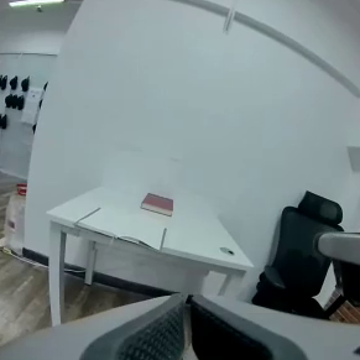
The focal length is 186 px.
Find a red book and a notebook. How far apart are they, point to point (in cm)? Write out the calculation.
Red book: pixel (157, 204), depth ~ 99.1 cm
Notebook: pixel (120, 224), depth ~ 67.6 cm
Gap across the image ~ 12.5 cm
Depth gap = 99.1 - 67.6 = 31.5 cm
Distance = sqrt(gap across the image**2 + depth gap**2) = sqrt(12.5**2 + 31.5**2) = 33.9 cm
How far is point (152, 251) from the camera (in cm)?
61.2
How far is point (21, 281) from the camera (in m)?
1.002
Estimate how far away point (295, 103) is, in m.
1.082
